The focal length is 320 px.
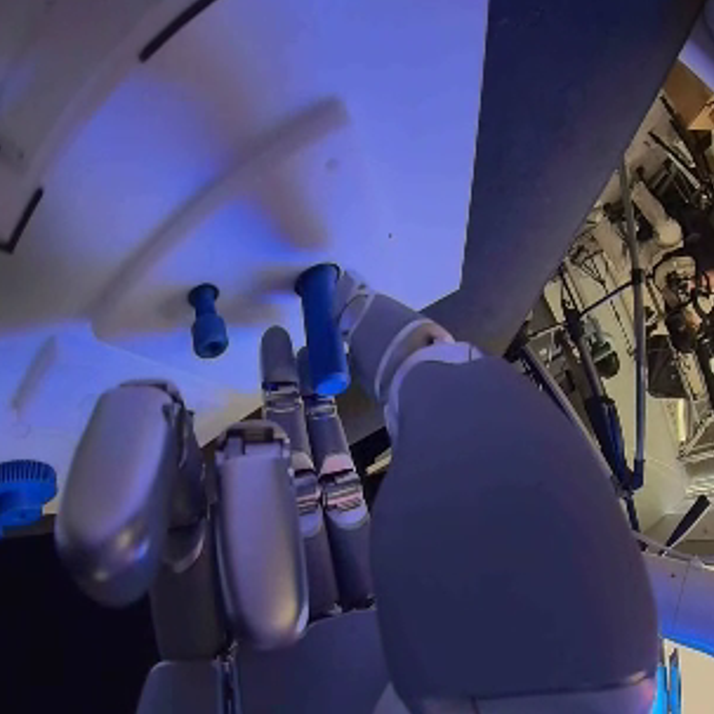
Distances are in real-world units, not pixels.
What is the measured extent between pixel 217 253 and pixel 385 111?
68 mm

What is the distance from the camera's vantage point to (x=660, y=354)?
184.9 cm

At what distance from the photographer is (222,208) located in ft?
0.308

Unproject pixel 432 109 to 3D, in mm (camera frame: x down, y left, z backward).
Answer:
(-72, -25, -101)

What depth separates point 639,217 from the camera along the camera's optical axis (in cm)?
158.8

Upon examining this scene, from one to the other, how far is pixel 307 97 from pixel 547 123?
11.4cm

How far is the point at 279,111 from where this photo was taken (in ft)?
0.271

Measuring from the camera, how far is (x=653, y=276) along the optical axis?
1.711 m

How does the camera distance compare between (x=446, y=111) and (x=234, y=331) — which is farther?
(x=234, y=331)

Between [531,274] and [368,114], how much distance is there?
247 mm

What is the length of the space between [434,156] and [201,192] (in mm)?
88

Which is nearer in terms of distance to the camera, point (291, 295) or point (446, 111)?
point (446, 111)

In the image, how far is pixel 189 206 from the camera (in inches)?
3.57

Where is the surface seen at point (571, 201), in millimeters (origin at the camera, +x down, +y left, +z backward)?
(-96, -149, -189)

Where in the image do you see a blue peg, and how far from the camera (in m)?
(319, 326), 0.128 m

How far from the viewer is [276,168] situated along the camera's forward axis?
0.092 metres

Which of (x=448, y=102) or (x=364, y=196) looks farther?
(x=364, y=196)

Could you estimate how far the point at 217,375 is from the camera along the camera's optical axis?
0.571 ft
